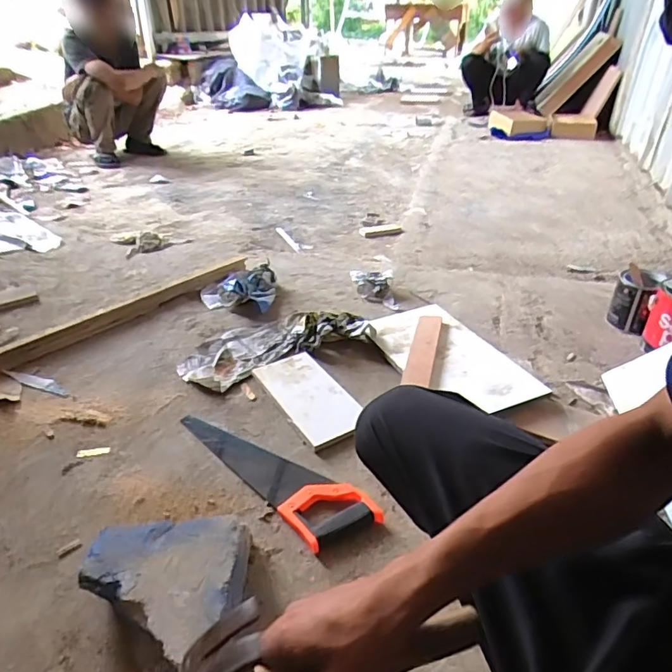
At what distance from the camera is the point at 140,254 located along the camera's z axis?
5.246ft

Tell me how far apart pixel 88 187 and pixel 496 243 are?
1.717 m

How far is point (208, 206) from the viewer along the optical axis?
84.00 inches

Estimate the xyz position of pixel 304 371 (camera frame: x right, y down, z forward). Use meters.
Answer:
(-0.069, 0.076, 1.105)

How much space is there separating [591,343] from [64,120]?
243.0 cm

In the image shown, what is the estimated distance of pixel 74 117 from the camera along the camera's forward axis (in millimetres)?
2205

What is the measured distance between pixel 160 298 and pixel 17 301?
387 mm

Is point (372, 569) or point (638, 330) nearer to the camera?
point (372, 569)

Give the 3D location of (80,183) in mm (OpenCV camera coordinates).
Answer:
(-1130, -675, 2244)

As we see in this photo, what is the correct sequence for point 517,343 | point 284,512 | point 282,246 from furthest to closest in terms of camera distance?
point 282,246
point 517,343
point 284,512

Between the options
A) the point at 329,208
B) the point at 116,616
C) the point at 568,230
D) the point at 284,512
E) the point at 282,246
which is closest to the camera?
the point at 116,616

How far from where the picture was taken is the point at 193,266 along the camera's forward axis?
1.554 metres

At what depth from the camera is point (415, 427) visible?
0.562 meters

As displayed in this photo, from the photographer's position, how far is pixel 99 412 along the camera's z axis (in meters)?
1.010

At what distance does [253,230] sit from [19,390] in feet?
3.483

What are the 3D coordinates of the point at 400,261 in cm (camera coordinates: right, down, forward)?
(20.7, -24.0, 164.1)

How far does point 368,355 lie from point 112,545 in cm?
66.4

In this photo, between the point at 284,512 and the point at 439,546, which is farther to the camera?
the point at 284,512

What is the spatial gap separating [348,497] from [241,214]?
1516 millimetres

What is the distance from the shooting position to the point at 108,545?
68.9 cm

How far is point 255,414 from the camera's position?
1.008 m

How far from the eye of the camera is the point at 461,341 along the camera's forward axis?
1176mm

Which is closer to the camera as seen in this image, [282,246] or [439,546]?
[439,546]
